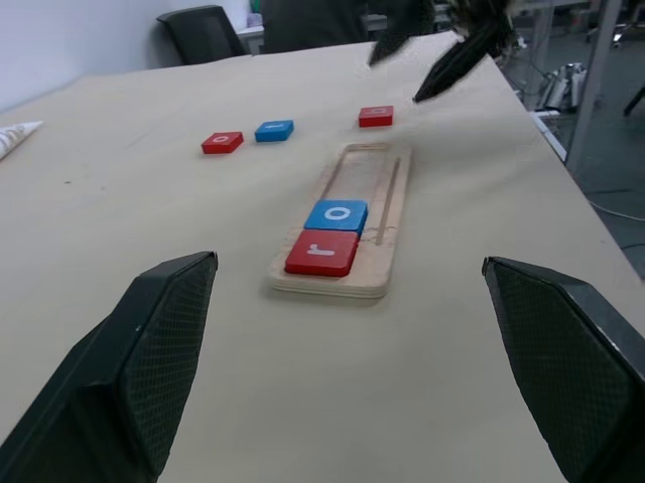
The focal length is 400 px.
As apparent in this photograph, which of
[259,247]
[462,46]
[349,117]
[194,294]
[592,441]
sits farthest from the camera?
[349,117]

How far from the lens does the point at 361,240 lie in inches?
8.74

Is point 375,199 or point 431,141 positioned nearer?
point 375,199

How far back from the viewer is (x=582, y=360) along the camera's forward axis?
0.215ft

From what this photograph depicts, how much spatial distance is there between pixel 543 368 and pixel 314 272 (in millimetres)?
135

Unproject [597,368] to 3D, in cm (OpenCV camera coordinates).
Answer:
(4.4, 2.0, 6.2)

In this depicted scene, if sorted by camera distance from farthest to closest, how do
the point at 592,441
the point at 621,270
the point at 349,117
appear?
the point at 349,117
the point at 621,270
the point at 592,441

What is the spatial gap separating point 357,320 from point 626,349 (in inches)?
5.21

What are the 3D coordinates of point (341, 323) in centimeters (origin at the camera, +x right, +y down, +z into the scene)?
(0.9, 3.8, 18.8)

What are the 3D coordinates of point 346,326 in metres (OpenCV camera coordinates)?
(0.012, 0.039, 0.185)

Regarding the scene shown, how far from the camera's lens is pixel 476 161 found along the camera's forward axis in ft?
0.976

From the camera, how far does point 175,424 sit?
0.247 ft

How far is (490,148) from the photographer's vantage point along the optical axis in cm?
31.1

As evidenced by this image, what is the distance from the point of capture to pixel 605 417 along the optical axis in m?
0.061

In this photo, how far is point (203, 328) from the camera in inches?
3.75

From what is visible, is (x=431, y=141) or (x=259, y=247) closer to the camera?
(x=259, y=247)

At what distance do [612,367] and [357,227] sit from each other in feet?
0.550

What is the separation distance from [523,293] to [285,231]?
0.620ft

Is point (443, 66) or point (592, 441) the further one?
point (443, 66)

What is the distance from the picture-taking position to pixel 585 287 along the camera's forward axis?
0.074 meters

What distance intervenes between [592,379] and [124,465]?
0.249ft

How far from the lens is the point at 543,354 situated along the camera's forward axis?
0.250 ft

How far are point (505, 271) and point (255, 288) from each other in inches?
5.90
